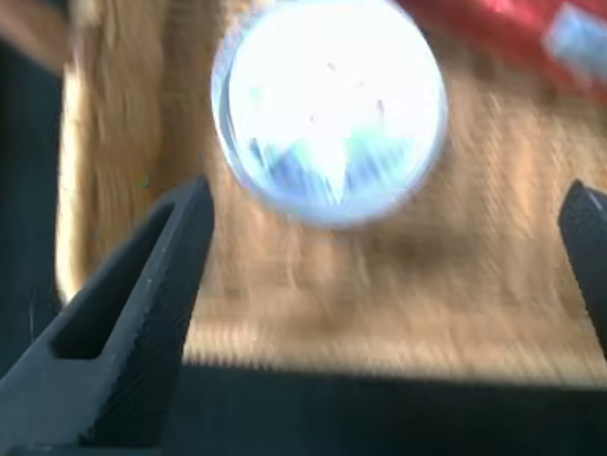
Question: depth check: pixel (103, 376) beyond pixel (174, 117)?
Answer: Nope.

Question: Pixel (15, 84) — depth? No need to be exact.
Answer: 24 cm.

Question: What's the depth of pixel (346, 64) in this frame? No need to be exact.
Answer: 13 cm.

